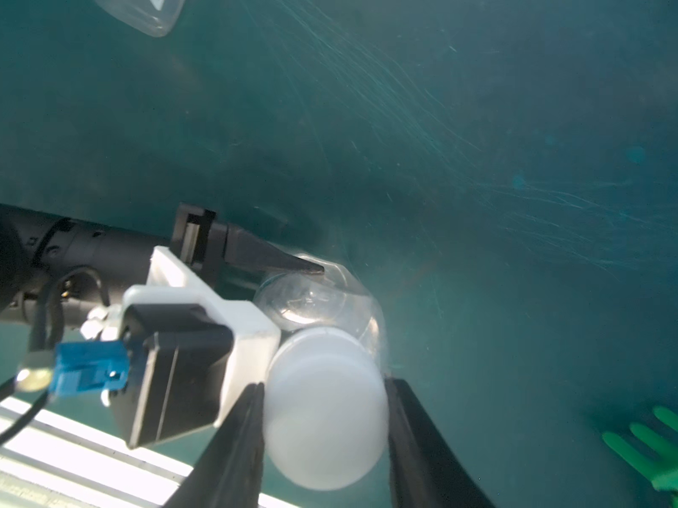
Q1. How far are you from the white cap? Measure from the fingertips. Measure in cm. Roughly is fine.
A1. 1 cm

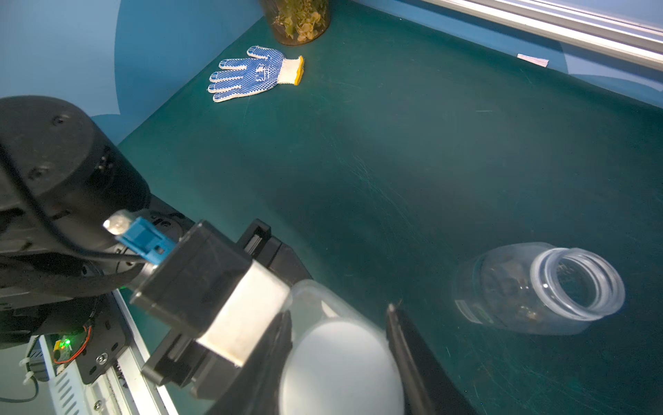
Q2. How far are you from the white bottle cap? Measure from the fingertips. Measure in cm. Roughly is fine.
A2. 2 cm

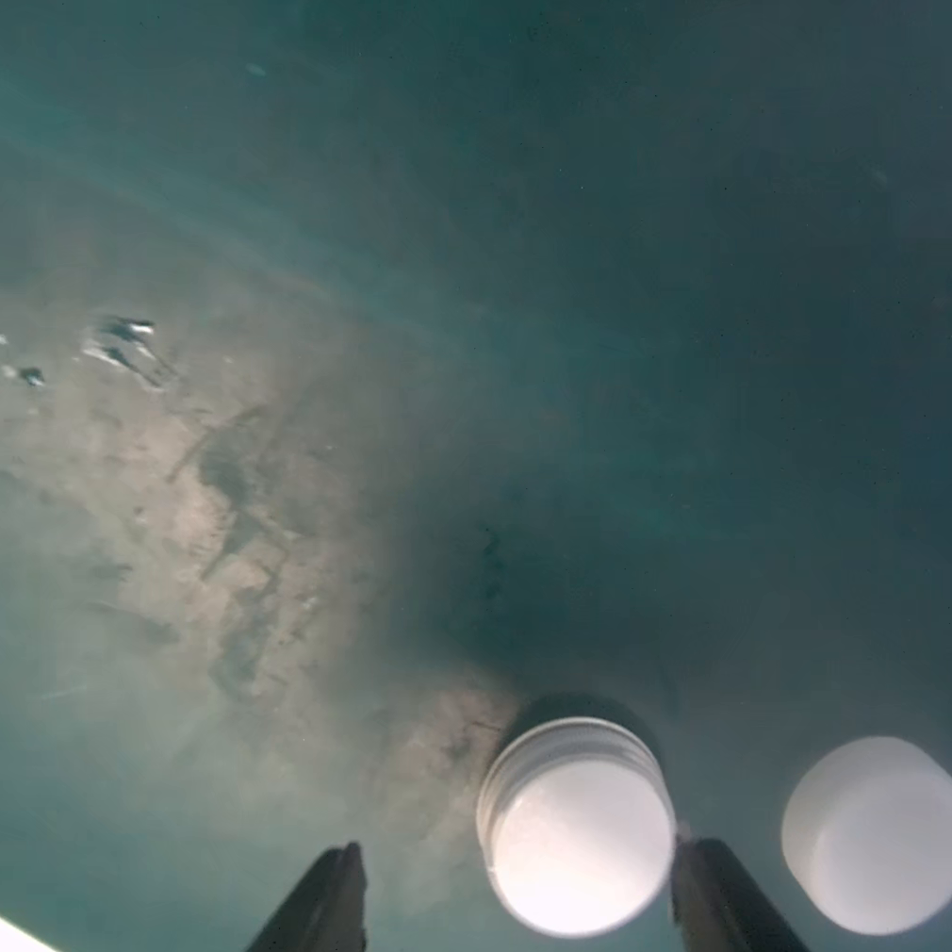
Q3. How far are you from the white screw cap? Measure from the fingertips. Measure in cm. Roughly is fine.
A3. 3 cm

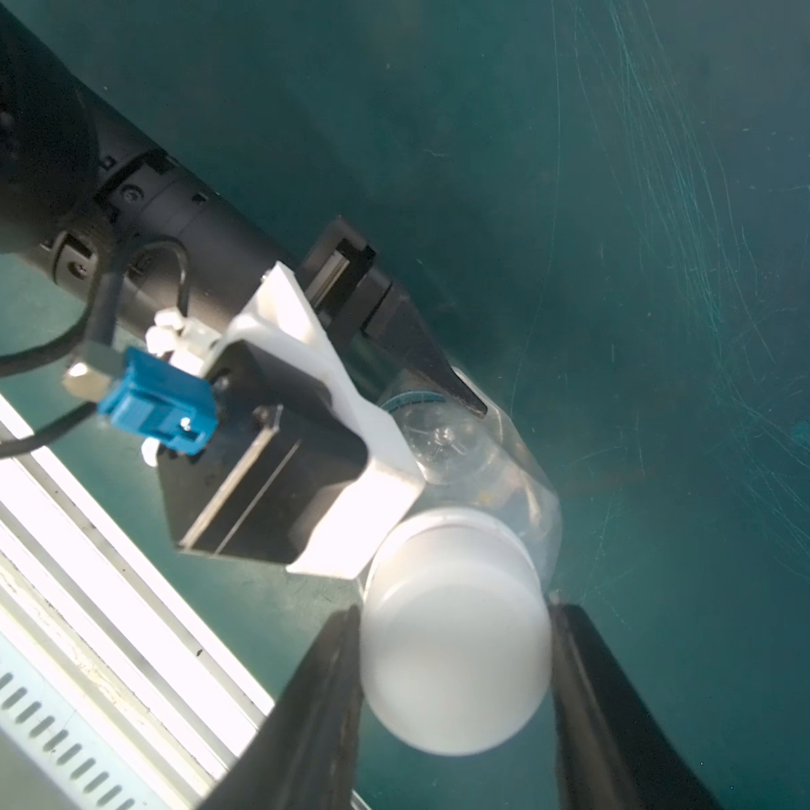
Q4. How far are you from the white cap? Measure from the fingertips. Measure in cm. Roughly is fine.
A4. 1 cm

